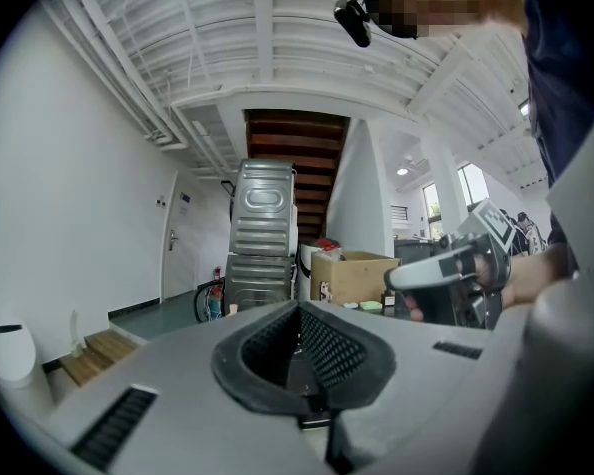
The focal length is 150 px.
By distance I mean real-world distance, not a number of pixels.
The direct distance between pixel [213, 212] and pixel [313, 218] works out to 2.47 meters.
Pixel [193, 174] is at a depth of 2.47 meters.
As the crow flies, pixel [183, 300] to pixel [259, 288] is 2.04 meters.
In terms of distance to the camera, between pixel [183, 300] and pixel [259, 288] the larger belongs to pixel [183, 300].
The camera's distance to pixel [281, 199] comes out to 1.21 meters.
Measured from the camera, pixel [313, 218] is 2.93 meters away.
